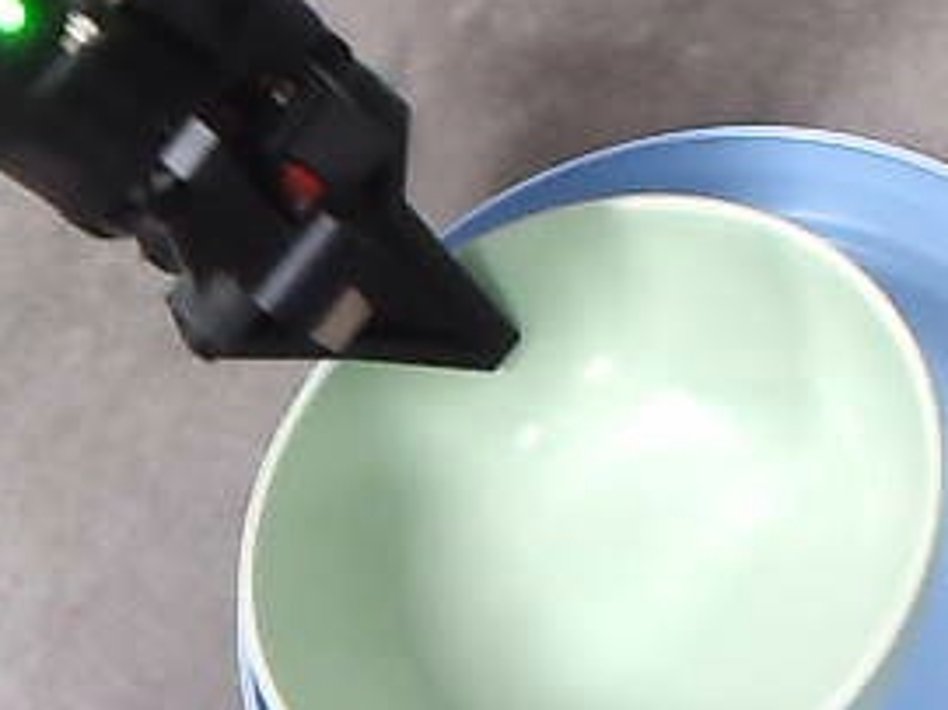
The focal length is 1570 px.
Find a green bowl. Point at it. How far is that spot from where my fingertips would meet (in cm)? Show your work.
Where the fingertips would meet: pixel (456, 611), depth ≈ 12.3 cm
Green bowl: pixel (575, 603), depth ≈ 33.3 cm
Forward = object depth - fingertip depth = 33.3 - 12.3 = 21.0 cm
Right of the fingertips ≈ 2.7 cm
Down from the fingertips ≈ 4.9 cm
Total distance = sqrt(forward^2 + right^2 + down^2) = sqrt(21.0^2 + 2.7^2 + 4.9^2) = 21.7 cm
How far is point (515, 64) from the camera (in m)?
0.446
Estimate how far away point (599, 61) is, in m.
0.434
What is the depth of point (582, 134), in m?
0.423
